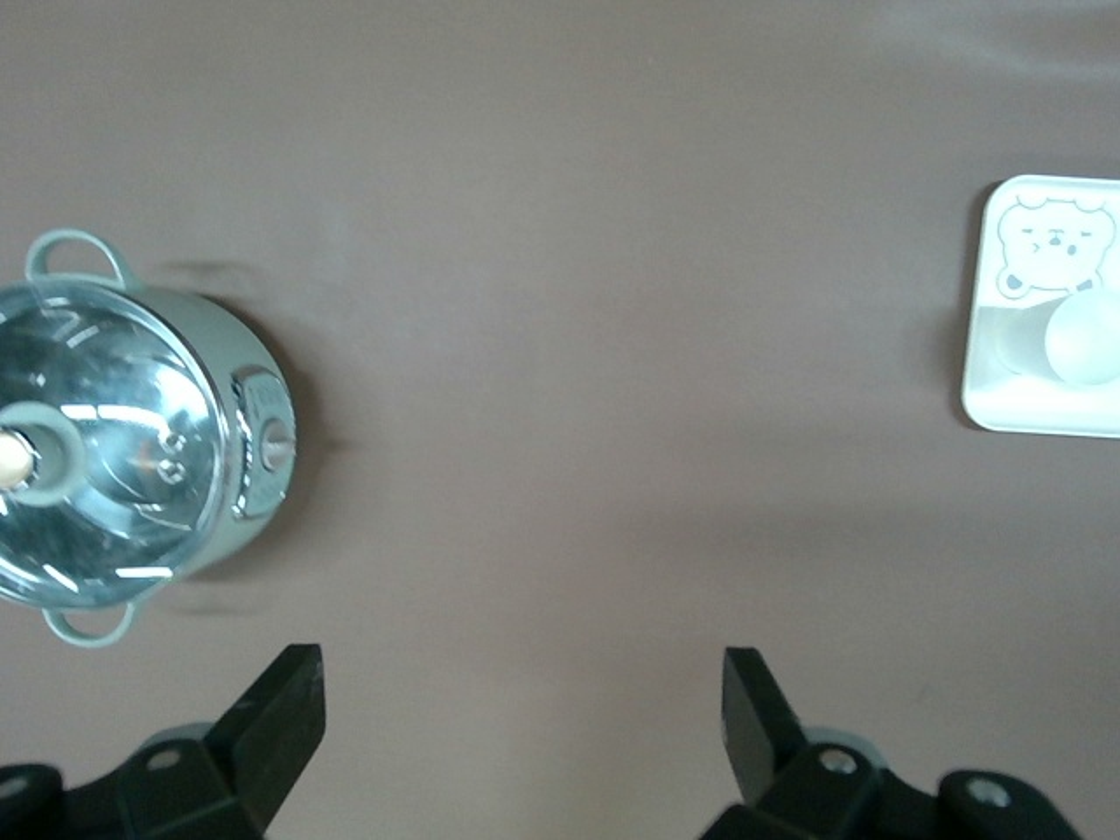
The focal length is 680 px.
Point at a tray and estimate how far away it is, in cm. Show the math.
Position in the image: (1035, 394)
Opposite edges: (1040, 175), (1040, 433)
Size in pixels = 433 - 175 = 258 px
Actual size ≈ 22.4 cm
Distance from the camera = focal length × actual size / size in pixels = 680 × 22.4 / 258 = 59.0 cm
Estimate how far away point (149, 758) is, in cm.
10.9
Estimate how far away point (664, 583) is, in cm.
62.9
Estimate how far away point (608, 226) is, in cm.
59.6
